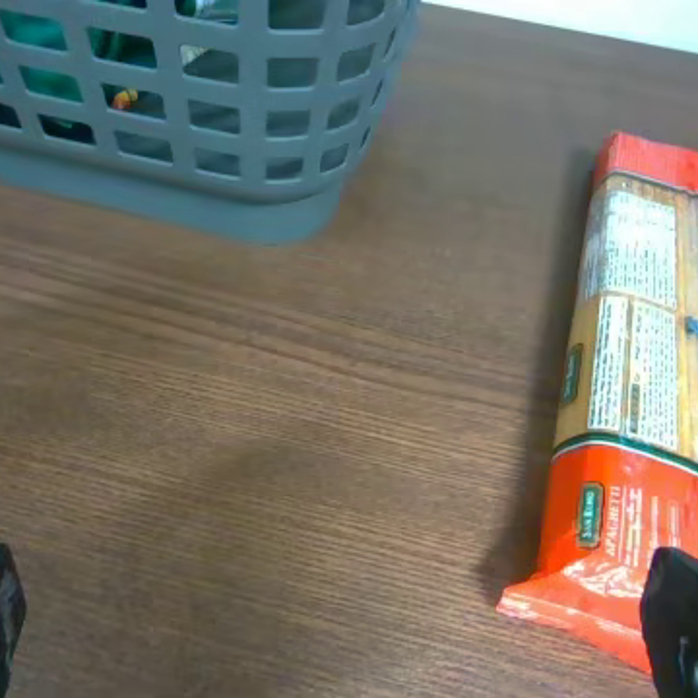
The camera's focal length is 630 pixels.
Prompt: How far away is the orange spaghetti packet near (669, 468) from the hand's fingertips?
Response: Close to 16.8 centimetres.

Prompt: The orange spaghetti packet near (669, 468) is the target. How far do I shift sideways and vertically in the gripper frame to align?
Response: The gripper should go 11.5 centimetres right and 5.7 centimetres down.

